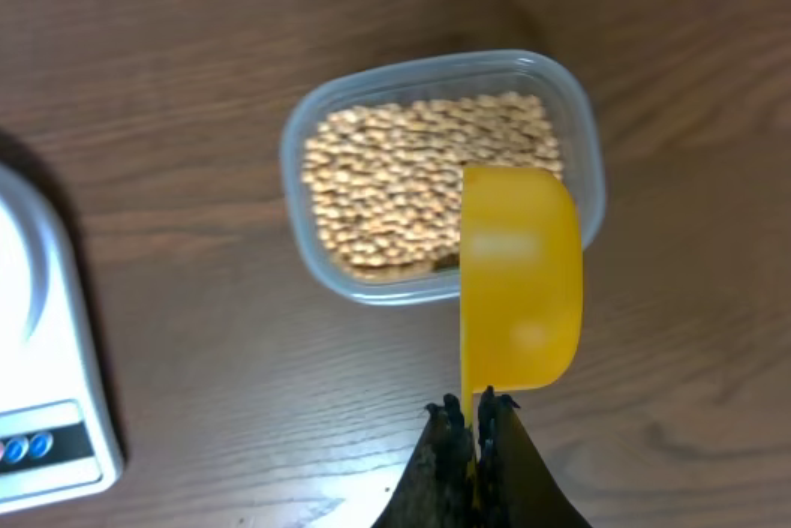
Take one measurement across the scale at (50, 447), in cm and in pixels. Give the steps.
Real size ≈ 17.7 cm
Opposite edges: (52, 210), (52, 501)
Apparent size = 501 − 210 = 291 px
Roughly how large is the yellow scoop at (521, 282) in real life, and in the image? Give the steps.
Real size ≈ 4.9 cm
Opposite edges: (521, 168), (521, 389)
Apparent size = 389 − 168 = 221 px
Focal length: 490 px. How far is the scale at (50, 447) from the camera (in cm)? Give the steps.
Depth = focal length × real size / apparent size = 490 × 17.7 / 291 = 29.8 cm
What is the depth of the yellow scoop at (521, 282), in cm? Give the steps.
Depth = focal length × real size / apparent size = 490 × 4.9 / 221 = 10.9 cm
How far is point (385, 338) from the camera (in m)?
0.320
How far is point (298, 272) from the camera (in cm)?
31.5
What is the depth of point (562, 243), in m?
0.103
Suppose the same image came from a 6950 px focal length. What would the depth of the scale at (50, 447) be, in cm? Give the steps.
Depth = focal length × real size / apparent size = 6950 × 17.7 / 291 = 422.7 cm
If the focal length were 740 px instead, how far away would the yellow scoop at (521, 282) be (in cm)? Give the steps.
Depth = focal length × real size / apparent size = 740 × 4.9 / 221 = 16.4 cm
